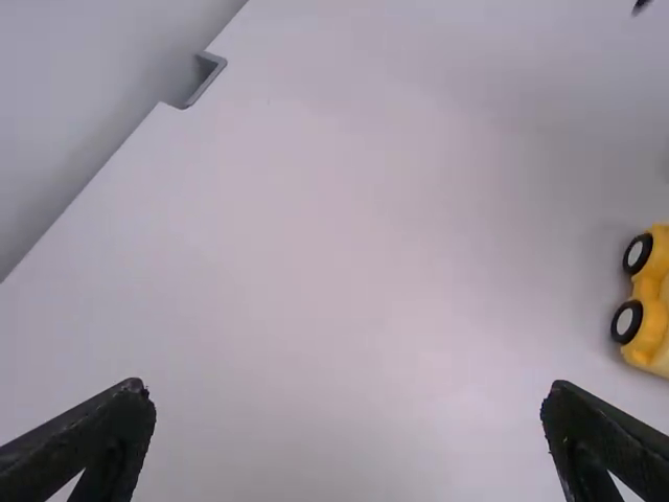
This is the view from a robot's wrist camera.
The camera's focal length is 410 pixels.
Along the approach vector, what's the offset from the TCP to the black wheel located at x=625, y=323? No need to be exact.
0.13 m
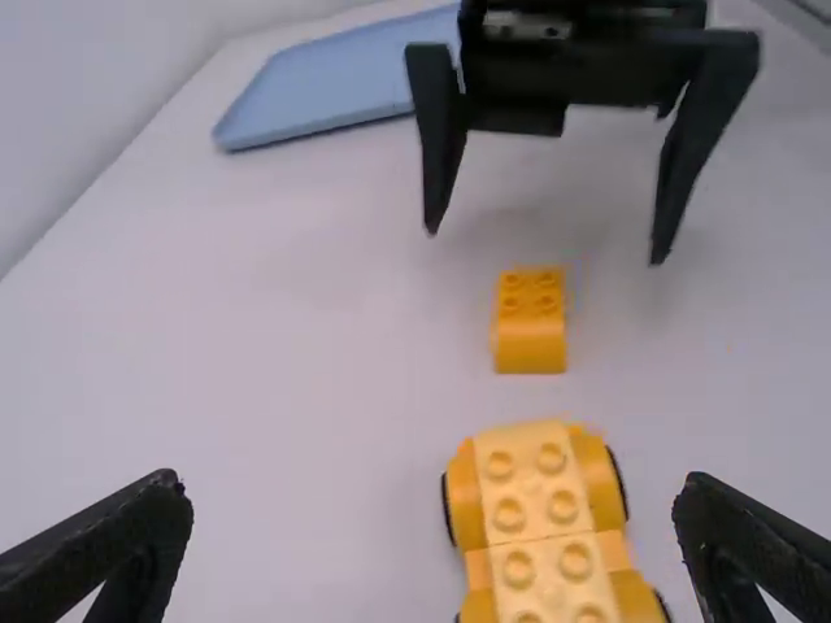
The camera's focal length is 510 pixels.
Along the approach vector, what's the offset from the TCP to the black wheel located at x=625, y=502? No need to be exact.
0.06 m
